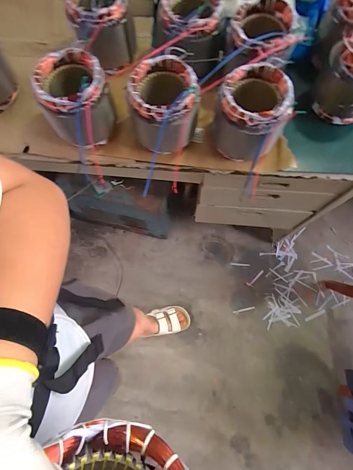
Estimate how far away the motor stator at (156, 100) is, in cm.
59.7
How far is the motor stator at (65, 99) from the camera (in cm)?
61.3
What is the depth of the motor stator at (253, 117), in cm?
60.2
